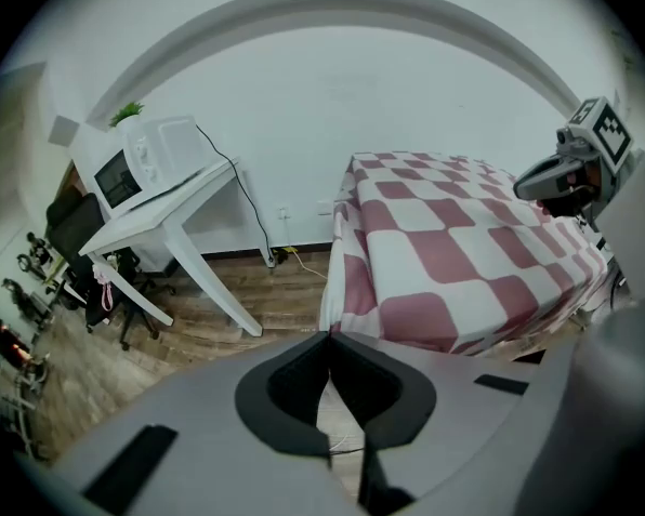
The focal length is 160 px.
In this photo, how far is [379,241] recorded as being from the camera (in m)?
0.191

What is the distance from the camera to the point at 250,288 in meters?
1.034

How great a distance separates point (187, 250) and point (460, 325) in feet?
1.974

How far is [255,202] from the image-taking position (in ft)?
3.053

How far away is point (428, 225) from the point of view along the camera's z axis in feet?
0.657

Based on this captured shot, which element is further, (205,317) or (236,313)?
(205,317)

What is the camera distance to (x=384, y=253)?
0.178 m

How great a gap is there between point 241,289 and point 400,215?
1087 mm

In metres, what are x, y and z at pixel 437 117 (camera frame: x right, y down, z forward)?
(0.585, -0.715, 0.556)

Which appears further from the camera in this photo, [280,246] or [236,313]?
[280,246]

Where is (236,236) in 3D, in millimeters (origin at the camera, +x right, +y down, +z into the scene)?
(-625, -155, 1099)

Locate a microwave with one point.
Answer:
(147,161)

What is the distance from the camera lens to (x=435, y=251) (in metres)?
0.168

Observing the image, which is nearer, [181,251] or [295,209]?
[181,251]

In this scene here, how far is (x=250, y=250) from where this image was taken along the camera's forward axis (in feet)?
3.899

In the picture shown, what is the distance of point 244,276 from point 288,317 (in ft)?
1.594

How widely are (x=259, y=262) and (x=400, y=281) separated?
3.874ft

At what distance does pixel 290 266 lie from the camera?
3.705 feet
